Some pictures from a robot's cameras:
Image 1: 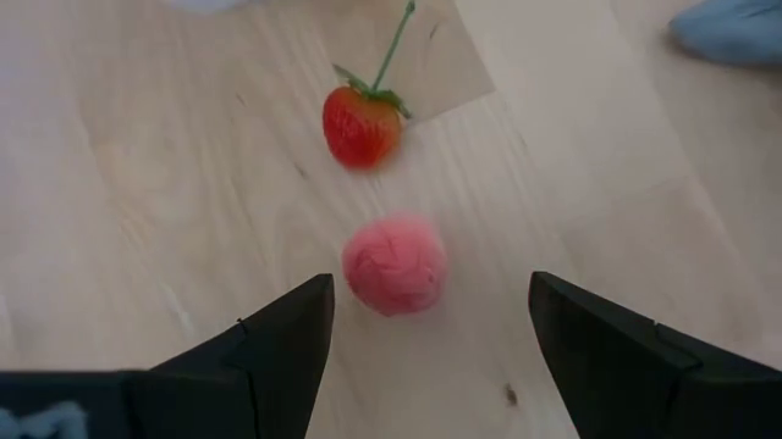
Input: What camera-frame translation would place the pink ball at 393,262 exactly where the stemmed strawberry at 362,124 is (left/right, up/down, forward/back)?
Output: left by 0.9 cm, up by 3.9 cm, forward by 1.3 cm
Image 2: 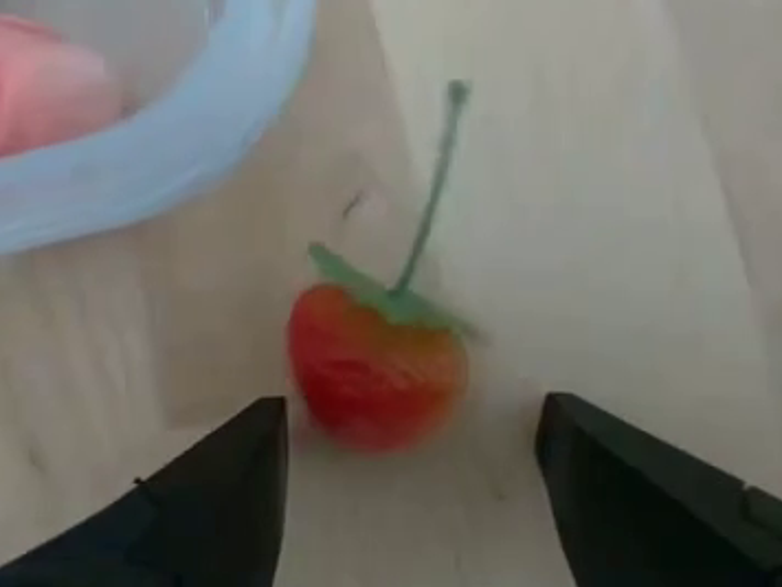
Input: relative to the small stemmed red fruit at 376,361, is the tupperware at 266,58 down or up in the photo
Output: up
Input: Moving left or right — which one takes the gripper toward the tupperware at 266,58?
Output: left
